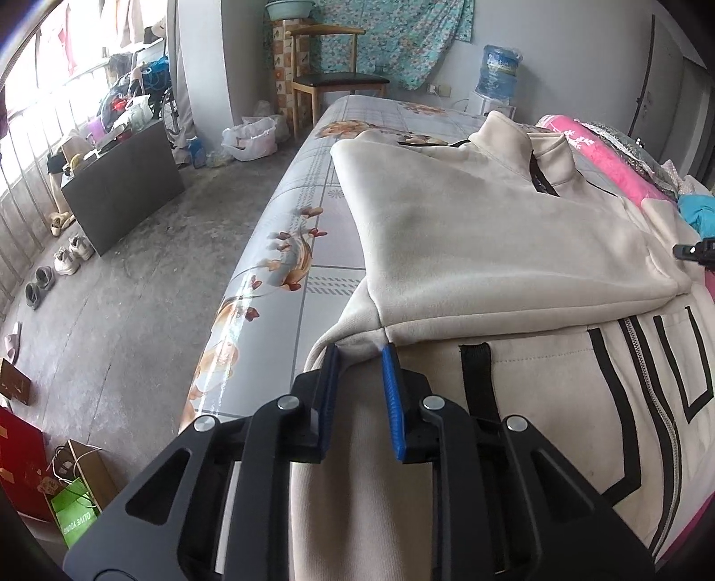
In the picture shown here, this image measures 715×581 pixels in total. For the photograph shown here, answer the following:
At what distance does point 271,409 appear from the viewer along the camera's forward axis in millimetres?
70

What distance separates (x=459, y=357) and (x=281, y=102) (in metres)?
1.868

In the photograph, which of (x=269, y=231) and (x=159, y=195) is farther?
(x=159, y=195)

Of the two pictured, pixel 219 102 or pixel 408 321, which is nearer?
pixel 408 321

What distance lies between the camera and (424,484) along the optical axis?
0.091m

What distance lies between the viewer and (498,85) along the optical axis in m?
1.273

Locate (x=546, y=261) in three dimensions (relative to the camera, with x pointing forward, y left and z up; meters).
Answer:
(0.177, -0.145, 0.019)

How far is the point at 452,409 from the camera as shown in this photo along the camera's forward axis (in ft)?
0.227

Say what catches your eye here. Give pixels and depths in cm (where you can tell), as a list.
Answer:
- bed sheet (304, 250): 18.2 cm
- black box (121, 178)
- chair (335, 75): 115.4 cm
- large cream jacket (469, 233): 18.7 cm

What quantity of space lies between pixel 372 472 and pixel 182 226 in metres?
1.182

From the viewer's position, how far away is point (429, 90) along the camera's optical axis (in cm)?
153.1

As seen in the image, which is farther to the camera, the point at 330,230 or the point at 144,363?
the point at 144,363

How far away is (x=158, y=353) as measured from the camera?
61.9cm

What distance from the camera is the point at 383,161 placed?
217 millimetres

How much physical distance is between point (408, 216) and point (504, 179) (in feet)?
0.565

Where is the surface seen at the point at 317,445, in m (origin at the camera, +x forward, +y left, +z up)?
(0.061, 0.011, -0.041)

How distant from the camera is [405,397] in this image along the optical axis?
0.255 feet

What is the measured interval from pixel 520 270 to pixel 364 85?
132.8 cm
